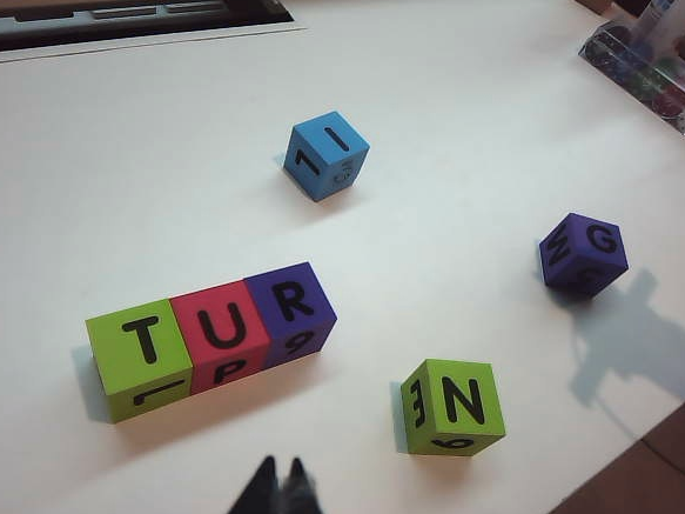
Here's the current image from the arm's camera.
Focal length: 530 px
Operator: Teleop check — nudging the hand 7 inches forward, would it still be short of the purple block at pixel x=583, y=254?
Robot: Yes.
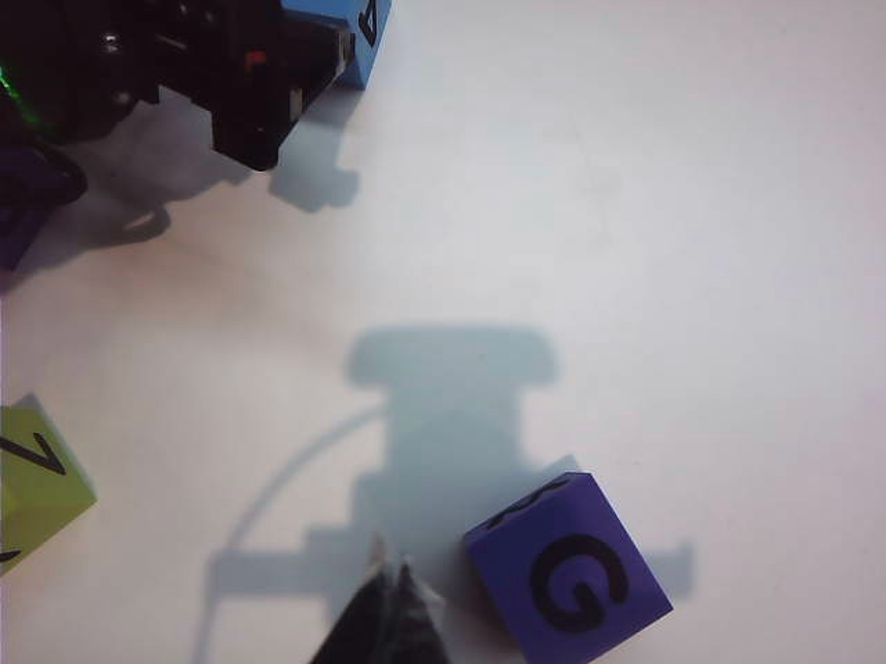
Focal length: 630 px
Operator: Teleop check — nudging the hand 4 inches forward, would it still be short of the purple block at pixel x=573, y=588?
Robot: No.
